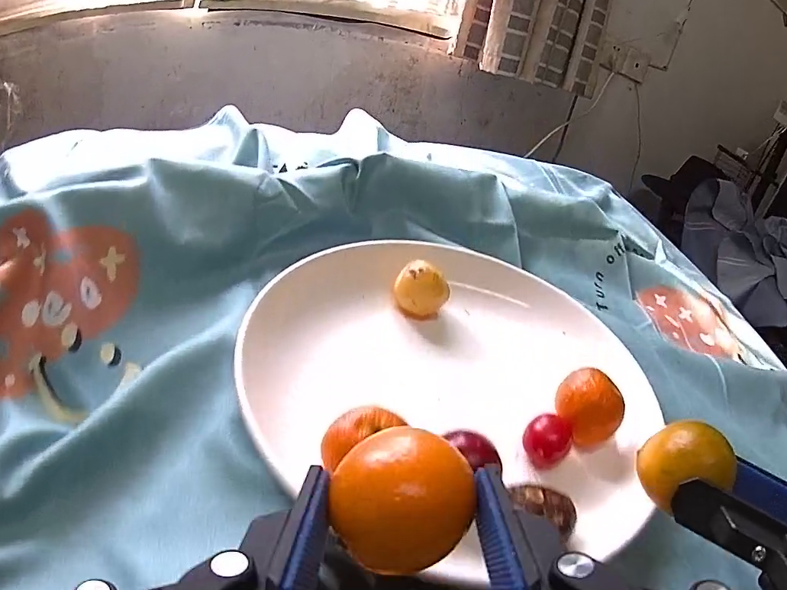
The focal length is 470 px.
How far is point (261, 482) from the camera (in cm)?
20.7
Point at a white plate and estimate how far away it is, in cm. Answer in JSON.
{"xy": [322, 346], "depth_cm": 27.8}
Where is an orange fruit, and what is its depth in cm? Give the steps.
Position in the image: (402, 494)
Edge pixels: (342, 540), (463, 456)
Size in pixels = sqrt((463 - 342)**2 + (540 - 456)**2) = 147 px
True size ~ 3.7 cm
Distance from the camera = focal length * true size / size in pixels = 470 * 3.7 / 147 = 11.8 cm
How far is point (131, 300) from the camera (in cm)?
26.1
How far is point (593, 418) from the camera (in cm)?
24.2
